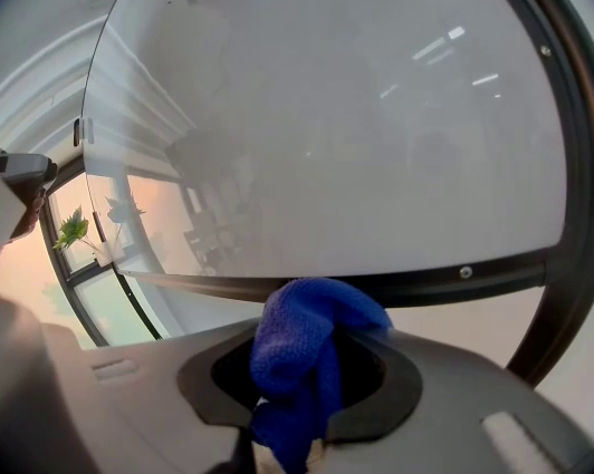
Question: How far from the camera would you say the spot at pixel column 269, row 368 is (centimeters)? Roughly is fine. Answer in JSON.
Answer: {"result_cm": 7}

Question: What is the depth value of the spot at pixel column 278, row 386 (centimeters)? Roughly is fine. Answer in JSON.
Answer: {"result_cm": 7}

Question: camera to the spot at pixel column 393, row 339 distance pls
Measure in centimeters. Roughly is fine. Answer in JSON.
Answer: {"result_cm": 7}

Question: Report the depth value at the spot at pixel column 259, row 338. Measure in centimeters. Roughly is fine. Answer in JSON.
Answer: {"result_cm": 8}

